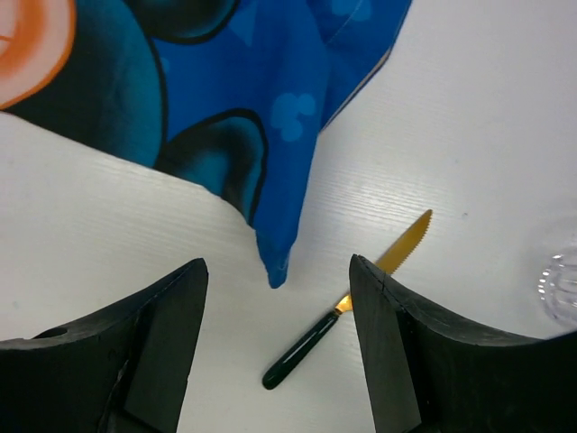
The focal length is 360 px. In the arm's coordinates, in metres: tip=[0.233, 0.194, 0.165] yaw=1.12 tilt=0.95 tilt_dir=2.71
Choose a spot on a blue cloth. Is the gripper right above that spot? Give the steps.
Blue cloth: pixel (215, 94)
Where the gripper would land: (287, 258)
Error right in the picture ≈ -0.060 m
Error up in the picture ≈ 0.134 m
Picture right, in the arm's axes = (cos(yaw), sin(yaw)) = (cos(1.12), sin(1.12)) = (0.436, 0.900)
Picture up, in the arm's axes = (-sin(yaw), cos(yaw)) = (-0.900, 0.436)
Move = error right × picture right + error up × picture up = -0.060 × (0.436, 0.900) + 0.134 × (-0.900, 0.436) = (-0.147, 0.004) m
New position = tip + move = (0.233, 0.194) + (-0.147, 0.004) = (0.086, 0.198) m
Length of the move = √((-0.147)² + 0.004²) = 0.147 m
Lined up (within 0.02 m)? 0.147 ≥ 0.02, so no
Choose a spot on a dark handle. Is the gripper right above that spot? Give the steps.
Dark handle: pixel (297, 352)
Where the gripper would land: (287, 258)
Error right in the picture ≈ 0.005 m
Error up in the picture ≈ -0.077 m
Picture right, in the arm's axes = (cos(yaw), sin(yaw)) = (cos(1.12), sin(1.12)) = (0.436, 0.900)
Picture up, in the arm's axes = (-sin(yaw), cos(yaw)) = (-0.900, 0.436)
Move = error right × picture right + error up × picture up = 0.005 × (0.436, 0.900) + (-0.077) × (-0.900, 0.436) = (0.071, -0.029) m
New position = tip + move = (0.233, 0.194) + (0.071, -0.029) = (0.304, 0.165) m
Length of the move = √(0.071² + (-0.029)²) = 0.077 m
Lined up (within 0.02 m)? 0.077 ≥ 0.02, so no
